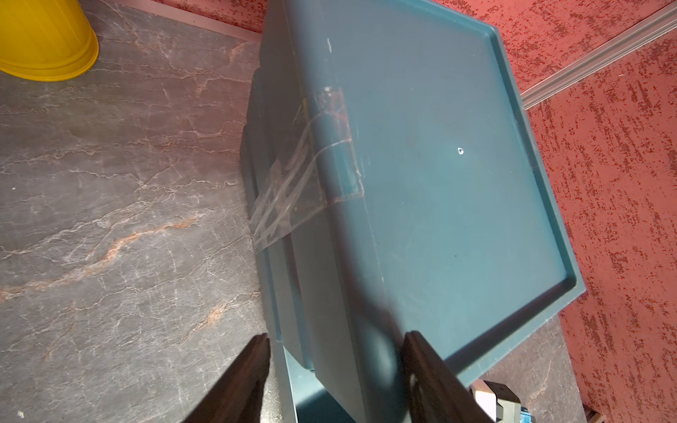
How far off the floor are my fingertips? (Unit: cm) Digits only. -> 21.2
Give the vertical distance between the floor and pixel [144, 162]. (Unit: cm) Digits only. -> 0.0
